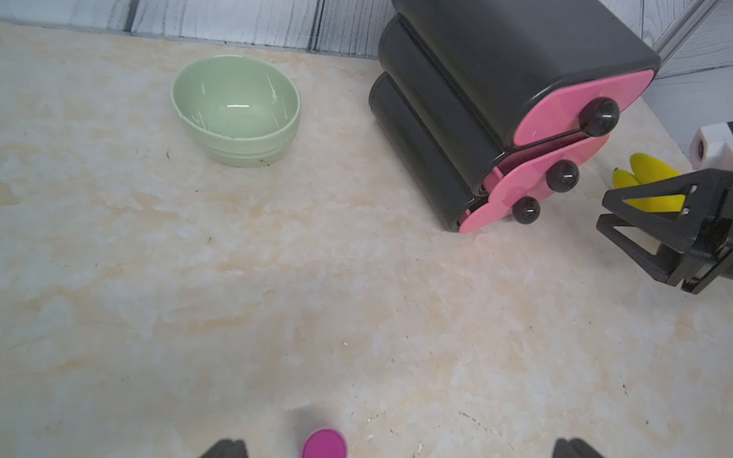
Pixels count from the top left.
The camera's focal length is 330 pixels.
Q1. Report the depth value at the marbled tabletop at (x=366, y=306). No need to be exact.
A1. 31 centimetres

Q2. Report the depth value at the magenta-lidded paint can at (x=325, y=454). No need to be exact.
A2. 22 centimetres

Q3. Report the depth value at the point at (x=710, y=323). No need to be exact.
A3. 38 centimetres

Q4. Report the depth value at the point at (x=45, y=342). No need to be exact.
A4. 25 centimetres

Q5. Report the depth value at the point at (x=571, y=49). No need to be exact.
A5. 26 centimetres

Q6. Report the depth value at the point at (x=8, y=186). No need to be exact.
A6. 31 centimetres

